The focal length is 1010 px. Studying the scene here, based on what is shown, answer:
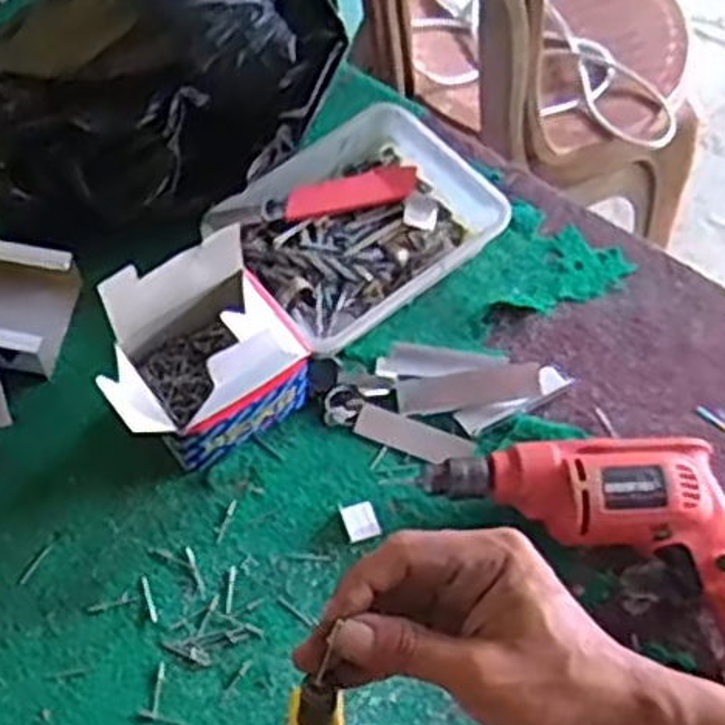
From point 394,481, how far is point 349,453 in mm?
50

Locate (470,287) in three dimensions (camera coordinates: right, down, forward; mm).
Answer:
(90, -62, 898)

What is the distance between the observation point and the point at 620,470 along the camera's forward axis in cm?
74.6

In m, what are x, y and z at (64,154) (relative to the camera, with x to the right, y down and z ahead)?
(-0.247, -0.170, 0.831)

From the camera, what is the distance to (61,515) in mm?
764

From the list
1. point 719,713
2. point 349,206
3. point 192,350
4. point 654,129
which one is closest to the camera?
point 719,713

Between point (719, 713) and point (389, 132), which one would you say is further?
point (389, 132)

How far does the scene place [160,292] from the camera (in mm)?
740

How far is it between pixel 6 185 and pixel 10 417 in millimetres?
199

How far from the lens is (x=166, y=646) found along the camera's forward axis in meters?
0.71

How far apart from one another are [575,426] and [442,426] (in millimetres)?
106

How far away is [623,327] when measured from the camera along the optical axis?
2.942 ft

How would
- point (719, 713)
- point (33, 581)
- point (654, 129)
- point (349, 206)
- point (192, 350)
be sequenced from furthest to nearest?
point (654, 129) → point (349, 206) → point (192, 350) → point (33, 581) → point (719, 713)

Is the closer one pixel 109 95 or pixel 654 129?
pixel 109 95

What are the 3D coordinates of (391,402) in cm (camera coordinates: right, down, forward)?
(2.2, 3.4, 82.7)

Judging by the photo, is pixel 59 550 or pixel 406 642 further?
pixel 59 550

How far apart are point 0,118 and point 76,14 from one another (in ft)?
0.35

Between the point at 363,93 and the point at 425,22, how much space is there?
344mm

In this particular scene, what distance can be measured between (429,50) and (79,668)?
94.1 cm

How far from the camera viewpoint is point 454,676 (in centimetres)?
41.1

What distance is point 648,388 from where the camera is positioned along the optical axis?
0.87m

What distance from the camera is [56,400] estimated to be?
2.659ft

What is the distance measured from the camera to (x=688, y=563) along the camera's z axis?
738mm
